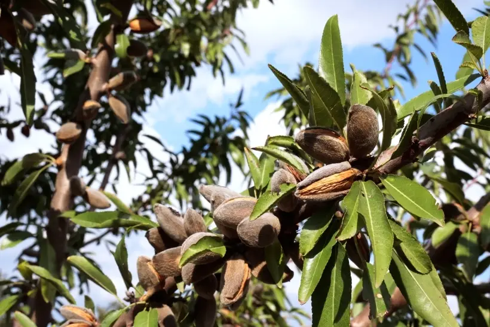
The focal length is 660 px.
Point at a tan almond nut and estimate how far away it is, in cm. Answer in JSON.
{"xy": [327, 183], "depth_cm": 37.7}
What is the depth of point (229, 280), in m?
0.413
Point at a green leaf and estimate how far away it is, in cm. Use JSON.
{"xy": [376, 227], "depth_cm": 35.6}
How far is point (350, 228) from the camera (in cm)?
36.0
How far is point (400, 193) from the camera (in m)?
0.370
